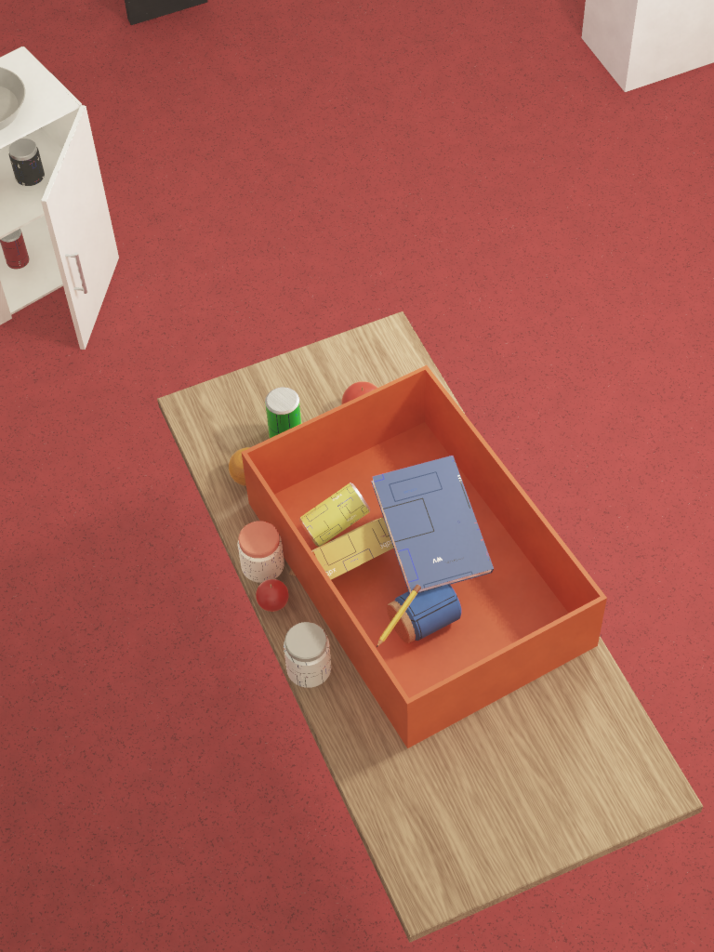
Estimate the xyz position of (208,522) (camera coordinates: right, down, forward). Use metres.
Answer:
(-0.380, 0.120, 4.109)

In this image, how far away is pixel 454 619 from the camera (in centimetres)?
289.2

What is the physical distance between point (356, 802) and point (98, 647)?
133.3 cm

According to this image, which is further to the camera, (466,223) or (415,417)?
(466,223)

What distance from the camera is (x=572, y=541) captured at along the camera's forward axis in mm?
4046

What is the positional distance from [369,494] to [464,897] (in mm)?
819

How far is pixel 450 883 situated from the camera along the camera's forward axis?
2657 mm

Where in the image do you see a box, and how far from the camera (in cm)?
(354, 548), 293.0 cm

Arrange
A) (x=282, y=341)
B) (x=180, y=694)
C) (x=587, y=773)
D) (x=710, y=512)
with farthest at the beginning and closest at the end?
(x=282, y=341)
(x=710, y=512)
(x=180, y=694)
(x=587, y=773)

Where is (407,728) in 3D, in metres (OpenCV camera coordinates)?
(0.086, 0.430, 2.734)

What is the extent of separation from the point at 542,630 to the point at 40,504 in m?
1.832

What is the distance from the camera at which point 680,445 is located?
420.6 cm

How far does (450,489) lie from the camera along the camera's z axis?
9.610ft

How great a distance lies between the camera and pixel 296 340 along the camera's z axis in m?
4.448

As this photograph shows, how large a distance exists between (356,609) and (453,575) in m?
0.207

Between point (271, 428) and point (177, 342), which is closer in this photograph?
point (271, 428)

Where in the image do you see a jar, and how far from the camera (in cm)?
[260,551], 292.3 cm

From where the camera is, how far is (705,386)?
4317 mm

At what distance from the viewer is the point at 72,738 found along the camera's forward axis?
3772 mm
